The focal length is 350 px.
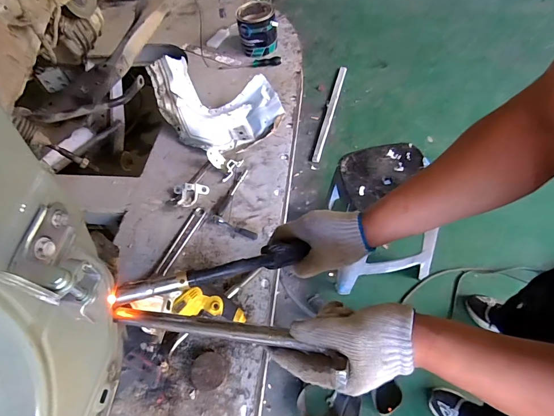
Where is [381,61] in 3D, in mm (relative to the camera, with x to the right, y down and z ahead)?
(661, -930, 2253)

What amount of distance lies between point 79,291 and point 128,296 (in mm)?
158

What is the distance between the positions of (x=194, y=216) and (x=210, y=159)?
8.19 inches

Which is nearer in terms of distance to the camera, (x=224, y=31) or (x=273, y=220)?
(x=273, y=220)

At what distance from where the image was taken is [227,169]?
43.12 inches

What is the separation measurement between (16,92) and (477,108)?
6.856 feet

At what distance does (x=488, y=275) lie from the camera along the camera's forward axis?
138.1cm

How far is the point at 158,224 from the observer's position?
3.356 ft

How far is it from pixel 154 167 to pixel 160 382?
680mm

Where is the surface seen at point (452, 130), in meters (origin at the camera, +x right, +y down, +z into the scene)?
(0.904, -0.402, 1.849)

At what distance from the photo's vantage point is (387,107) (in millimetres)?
2019

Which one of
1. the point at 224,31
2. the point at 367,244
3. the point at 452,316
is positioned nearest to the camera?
the point at 367,244

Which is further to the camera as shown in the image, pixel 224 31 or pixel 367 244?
pixel 224 31

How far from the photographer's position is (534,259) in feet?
4.814

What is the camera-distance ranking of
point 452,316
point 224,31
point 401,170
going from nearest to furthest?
point 401,170 < point 452,316 < point 224,31

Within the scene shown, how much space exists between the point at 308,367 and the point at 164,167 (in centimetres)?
93.8

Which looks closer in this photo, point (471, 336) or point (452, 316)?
point (471, 336)

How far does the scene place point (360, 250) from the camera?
1.585 feet

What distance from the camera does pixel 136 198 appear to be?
1.089 metres

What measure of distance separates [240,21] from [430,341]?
4.438ft

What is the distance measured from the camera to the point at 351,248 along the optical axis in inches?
19.01

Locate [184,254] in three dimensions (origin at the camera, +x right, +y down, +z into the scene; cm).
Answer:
(-26.4, 13.2, 96.9)

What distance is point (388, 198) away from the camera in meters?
0.474
